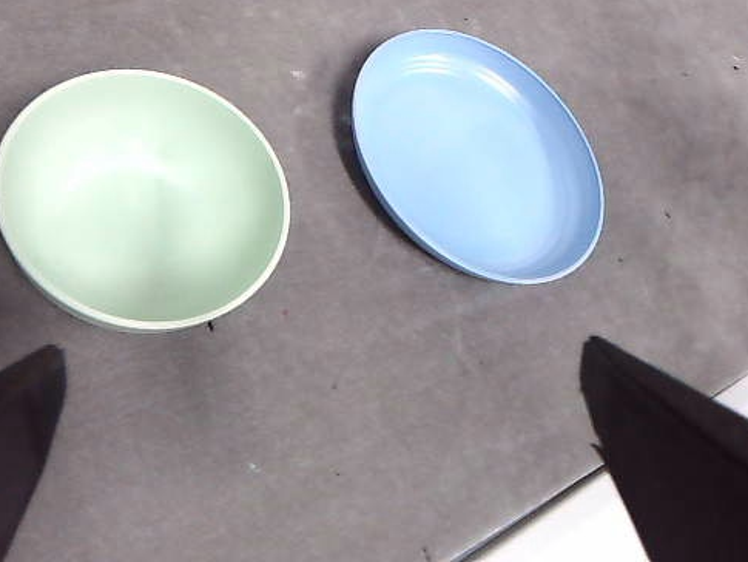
how much do we shift the wrist sideways to center the fingers on the blue plate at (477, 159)
=> 106 millimeters to the right
Is the green bowl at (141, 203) right of the gripper or left of it?
=> left
How far does the hand need to go straight ahead to be even with the green bowl?
=> 257 millimeters
Teleop check — nudging the hand 200 millimeters forward, would it still be short of the blue plate?
=> yep
